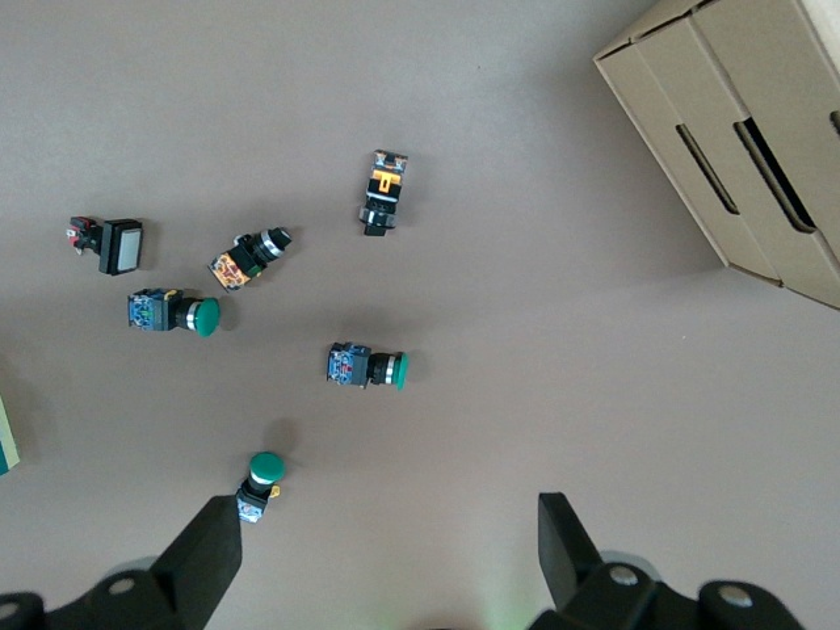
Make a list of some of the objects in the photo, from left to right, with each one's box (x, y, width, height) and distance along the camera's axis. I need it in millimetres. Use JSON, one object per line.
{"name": "light green box", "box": [0, 398, 20, 77], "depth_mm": 559}
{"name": "small robot toy", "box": [66, 217, 77, 59], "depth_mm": 462}
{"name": "small robot toy", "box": [127, 289, 93, 48], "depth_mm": 485}
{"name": "small robot toy", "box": [209, 227, 84, 64], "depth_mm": 470}
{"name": "small robot toy", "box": [236, 452, 49, 70], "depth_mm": 547}
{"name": "small robot toy", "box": [327, 343, 81, 47], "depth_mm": 502}
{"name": "small robot toy", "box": [360, 150, 47, 86], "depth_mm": 454}

